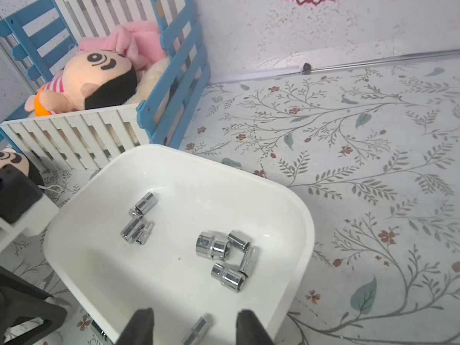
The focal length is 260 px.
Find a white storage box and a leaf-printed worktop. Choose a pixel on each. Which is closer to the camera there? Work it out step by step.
White storage box: at (130, 293), depth ≈ 26.9 cm
Leaf-printed worktop: at (423, 232), depth ≈ 22.7 cm
Depths: 22.7 < 26.9
Closer: leaf-printed worktop
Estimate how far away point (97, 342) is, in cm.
24.7
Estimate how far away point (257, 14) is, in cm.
47.4
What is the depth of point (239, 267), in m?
0.249
